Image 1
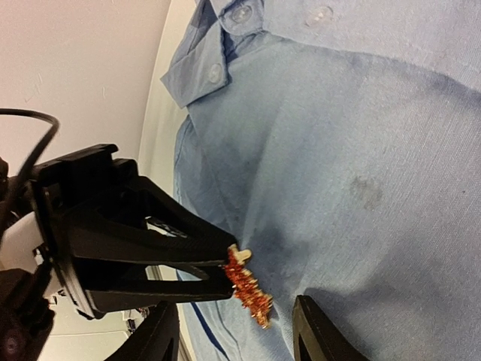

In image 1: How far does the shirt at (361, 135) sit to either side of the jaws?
right: 41 mm
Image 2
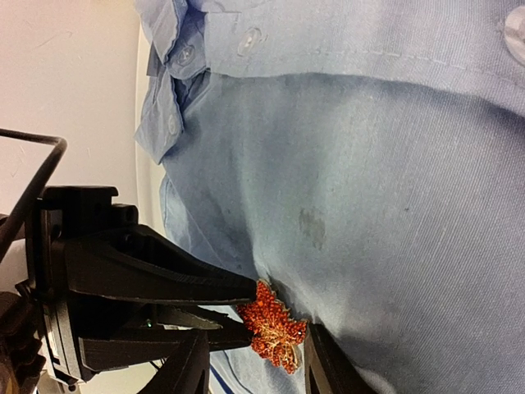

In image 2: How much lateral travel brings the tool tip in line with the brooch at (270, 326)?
right: 6 mm
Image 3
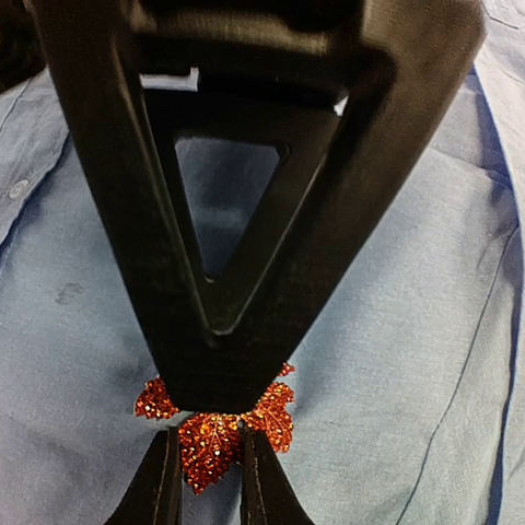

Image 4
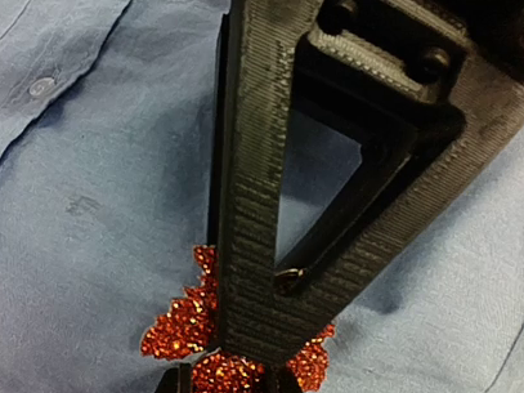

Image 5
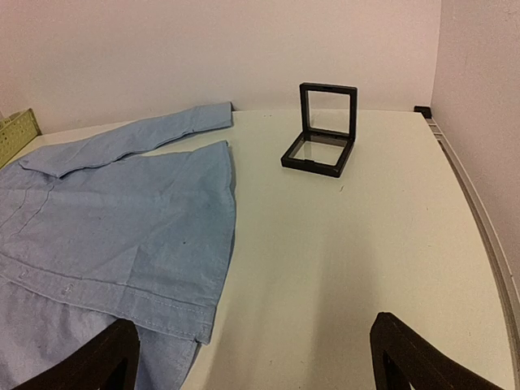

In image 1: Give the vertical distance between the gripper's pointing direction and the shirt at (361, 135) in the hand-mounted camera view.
up: 68 mm
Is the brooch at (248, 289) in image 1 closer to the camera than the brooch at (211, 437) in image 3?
no
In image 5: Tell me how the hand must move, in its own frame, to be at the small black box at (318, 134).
right: 87 mm / up: 4 mm / forward: 284 mm
